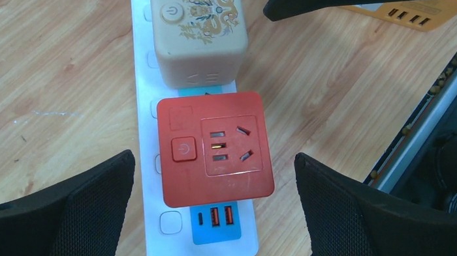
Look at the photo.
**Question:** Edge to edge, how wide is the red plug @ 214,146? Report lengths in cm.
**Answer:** 5.8 centimetres

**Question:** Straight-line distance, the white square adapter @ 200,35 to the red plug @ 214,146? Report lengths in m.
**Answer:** 0.066 metres

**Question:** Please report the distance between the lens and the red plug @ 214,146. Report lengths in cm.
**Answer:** 15.3 centimetres

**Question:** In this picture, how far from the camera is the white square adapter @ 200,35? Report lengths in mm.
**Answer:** 166 millimetres

